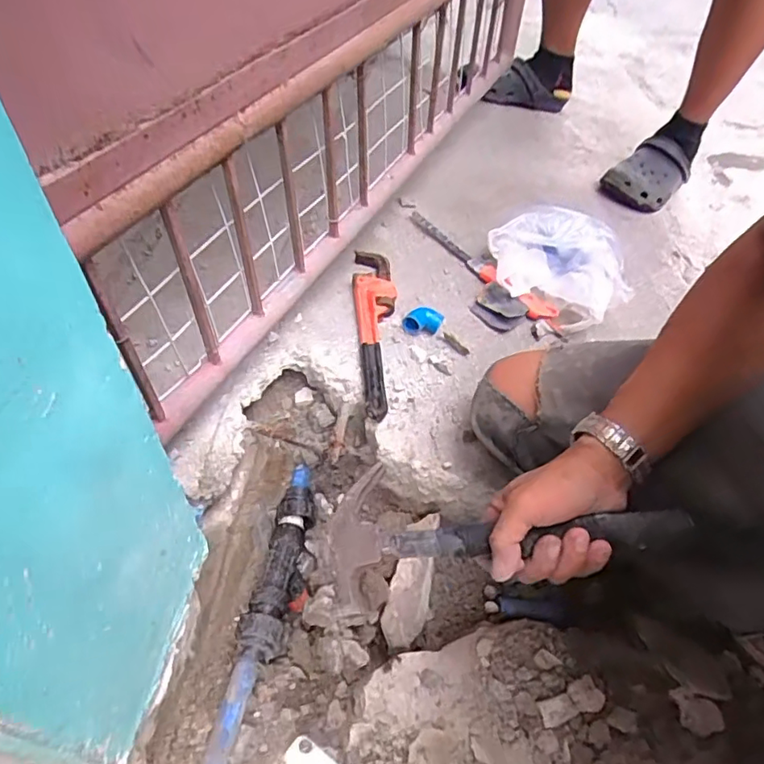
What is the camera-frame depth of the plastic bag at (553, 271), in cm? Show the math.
Edge pixels: (489, 254), (621, 255)
Actual size across the line of sight ≈ 19.1 cm
Size in pixels = sqrt((621 - 489)^2 + (255 - 254)^2) = 132 px
Focal length ≈ 560 px
Distance from the camera = focal length * actual size / size in pixels = 560 * 19.1 / 132 = 81.0 cm
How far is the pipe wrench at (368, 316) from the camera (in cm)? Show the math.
Edge pixels: (374, 252), (373, 421)
Actual size across the line of sight ≈ 21.1 cm
Size in pixels = sqrt((374 - 373)^2 + (421 - 252)^2) = 169 px
Distance from the camera = focal length * actual size / size in pixels = 560 * 21.1 / 169 = 69.9 cm
